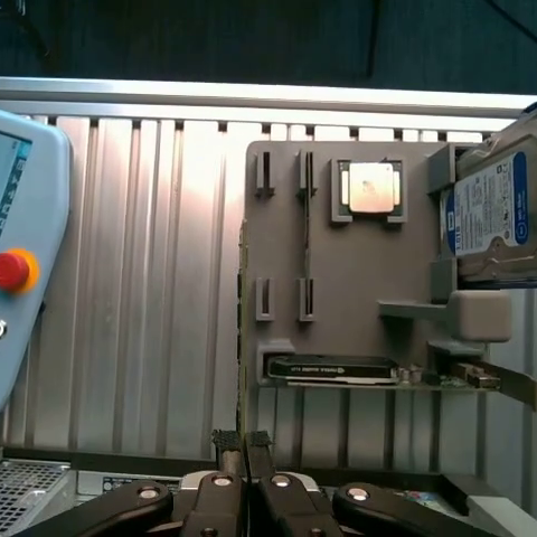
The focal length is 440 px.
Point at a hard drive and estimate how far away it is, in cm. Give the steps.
Location: (509, 207)
Edge pixels: (510, 125), (510, 286)
Span in pixels = 286 - 125 = 161 px
Real span: about 10.5 cm
Depth = focal length * real span / span in pixels = 440 * 10.5 / 161 = 28.7 cm
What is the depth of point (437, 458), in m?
0.382
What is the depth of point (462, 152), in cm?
35.3
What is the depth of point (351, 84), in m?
1.262
